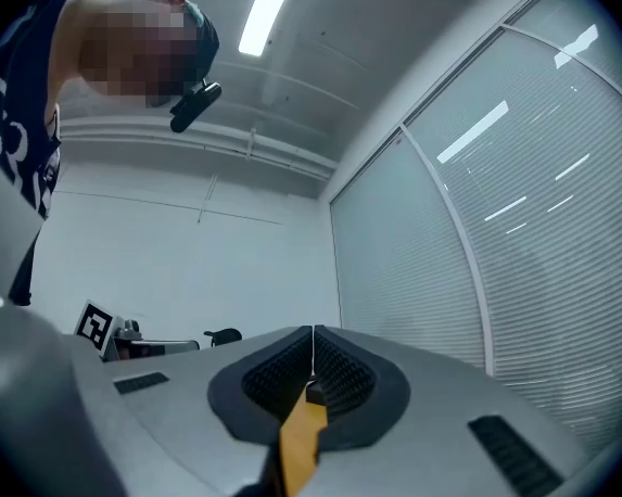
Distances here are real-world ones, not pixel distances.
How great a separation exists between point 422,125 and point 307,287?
5.487ft

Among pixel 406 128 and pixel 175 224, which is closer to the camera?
pixel 406 128

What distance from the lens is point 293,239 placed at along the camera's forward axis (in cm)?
181.3

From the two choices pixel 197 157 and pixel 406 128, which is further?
pixel 197 157

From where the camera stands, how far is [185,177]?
60.42 inches

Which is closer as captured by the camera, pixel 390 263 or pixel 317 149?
pixel 390 263

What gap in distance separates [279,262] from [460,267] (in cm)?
144.8

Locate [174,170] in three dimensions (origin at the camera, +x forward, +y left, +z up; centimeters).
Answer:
(150.1, 161.7, 91.2)

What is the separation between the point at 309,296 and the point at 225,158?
2017 mm

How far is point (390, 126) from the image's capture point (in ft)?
3.584

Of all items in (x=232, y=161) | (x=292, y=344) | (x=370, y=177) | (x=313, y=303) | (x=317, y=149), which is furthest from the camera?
(x=317, y=149)

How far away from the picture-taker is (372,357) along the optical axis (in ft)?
0.198

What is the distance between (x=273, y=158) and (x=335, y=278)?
4.739ft

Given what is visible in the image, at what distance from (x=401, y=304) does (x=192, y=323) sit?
1.546 metres

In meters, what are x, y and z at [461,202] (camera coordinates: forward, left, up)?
(0.621, -0.741, 0.225)

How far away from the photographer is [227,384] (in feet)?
0.136

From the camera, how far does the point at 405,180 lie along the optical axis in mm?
971

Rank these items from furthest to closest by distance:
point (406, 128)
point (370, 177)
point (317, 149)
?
point (317, 149) > point (370, 177) > point (406, 128)

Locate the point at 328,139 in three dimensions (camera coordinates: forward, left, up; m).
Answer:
(2.030, -0.240, 1.520)

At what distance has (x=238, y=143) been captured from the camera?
1.474 m

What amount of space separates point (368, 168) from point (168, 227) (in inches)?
76.98

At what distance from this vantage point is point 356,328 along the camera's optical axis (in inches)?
48.63

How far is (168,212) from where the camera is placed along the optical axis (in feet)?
4.372
